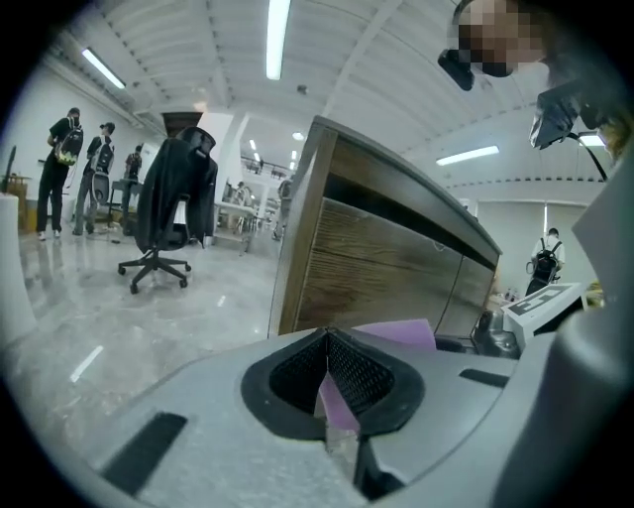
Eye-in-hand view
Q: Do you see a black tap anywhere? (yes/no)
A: no
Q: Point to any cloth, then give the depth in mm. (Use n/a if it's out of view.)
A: [399, 330], 119 millimetres
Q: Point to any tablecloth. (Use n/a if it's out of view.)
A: n/a
